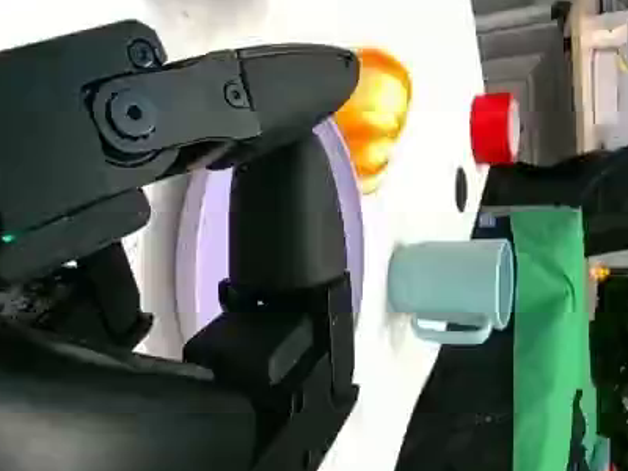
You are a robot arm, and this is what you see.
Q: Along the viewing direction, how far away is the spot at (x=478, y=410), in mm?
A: 968 millimetres.
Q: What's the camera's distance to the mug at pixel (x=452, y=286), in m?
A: 0.533 metres.
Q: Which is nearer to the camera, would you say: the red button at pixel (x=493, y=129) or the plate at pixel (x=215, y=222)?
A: The plate.
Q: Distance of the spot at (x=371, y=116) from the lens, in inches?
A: 16.9 inches.
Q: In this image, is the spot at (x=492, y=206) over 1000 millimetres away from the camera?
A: Yes.
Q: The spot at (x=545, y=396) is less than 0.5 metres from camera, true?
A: No.
